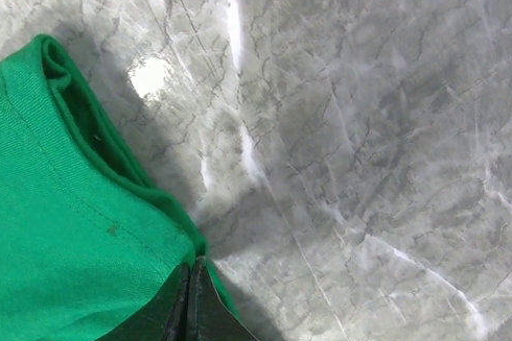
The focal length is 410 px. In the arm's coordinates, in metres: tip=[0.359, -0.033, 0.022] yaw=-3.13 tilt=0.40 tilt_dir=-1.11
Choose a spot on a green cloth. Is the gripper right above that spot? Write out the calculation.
Green cloth: at (17, 226)
Spot straight below the gripper: (196, 261)
Error right in the image ≈ -0.070 m
Error up in the image ≈ 0.011 m
Image right, in the arm's axes = (cos(yaw), sin(yaw)) = (cos(-3.13), sin(-3.13)) = (-1.000, -0.012)
Image up, in the arm's axes = (-sin(yaw), cos(yaw)) = (0.012, -1.000)
Move = error right × image right + error up × image up = -0.070 × (-1.000, -0.012) + 0.011 × (0.012, -1.000) = (0.070, -0.010) m
Target = tip + move = (0.359, -0.033) + (0.070, -0.010) = (0.429, -0.043) m
Length of the move = √(0.070² + (-0.010)²) = 0.071 m
Lined up (within 0.02 m)? 0.071 ≥ 0.02, so no
